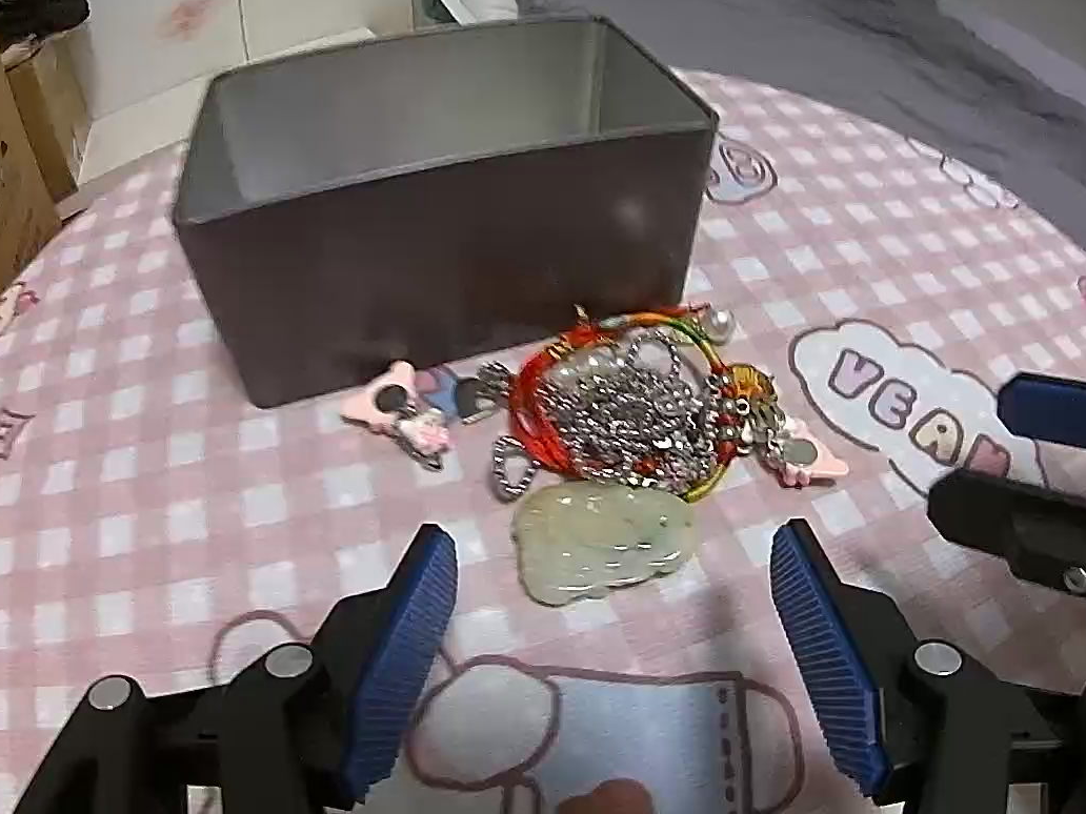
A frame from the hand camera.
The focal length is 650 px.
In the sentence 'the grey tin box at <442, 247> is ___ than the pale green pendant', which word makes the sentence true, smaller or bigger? bigger
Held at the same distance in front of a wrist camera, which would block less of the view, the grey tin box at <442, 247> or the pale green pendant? the pale green pendant
